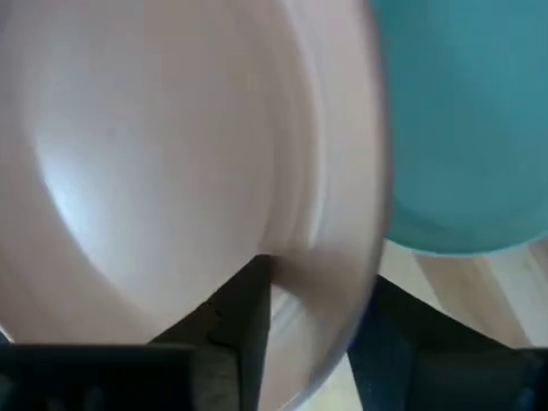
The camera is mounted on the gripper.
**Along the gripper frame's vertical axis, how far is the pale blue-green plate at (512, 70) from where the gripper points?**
The gripper should go 5.8 centimeters up.

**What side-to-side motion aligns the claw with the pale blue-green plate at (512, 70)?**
Around 12.4 centimeters right.

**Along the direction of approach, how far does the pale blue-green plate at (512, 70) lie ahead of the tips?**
About 12.6 centimeters, forward only.

